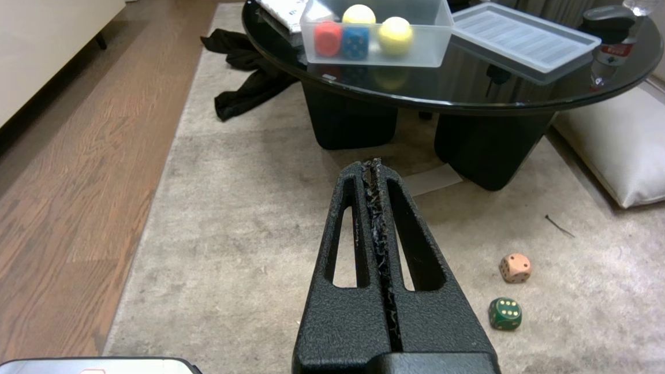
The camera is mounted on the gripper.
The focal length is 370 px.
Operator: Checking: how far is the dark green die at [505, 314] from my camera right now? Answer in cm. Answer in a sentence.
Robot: In camera coordinates, the dark green die at [505, 314] has a depth of 71.3 centimeters.
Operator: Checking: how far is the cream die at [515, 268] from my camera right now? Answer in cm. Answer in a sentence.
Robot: In camera coordinates, the cream die at [515, 268] has a depth of 79.2 centimeters.
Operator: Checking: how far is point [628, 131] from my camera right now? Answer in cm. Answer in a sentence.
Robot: In camera coordinates, point [628, 131] has a depth of 98.7 centimeters.
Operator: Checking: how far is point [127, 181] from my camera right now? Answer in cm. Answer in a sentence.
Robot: In camera coordinates, point [127, 181] has a depth of 106.7 centimeters.
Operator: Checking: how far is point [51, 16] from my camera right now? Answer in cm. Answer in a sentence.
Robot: In camera coordinates, point [51, 16] has a depth of 127.1 centimeters.
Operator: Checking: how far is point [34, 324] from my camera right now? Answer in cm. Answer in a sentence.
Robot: In camera coordinates, point [34, 324] has a depth of 76.6 centimeters.
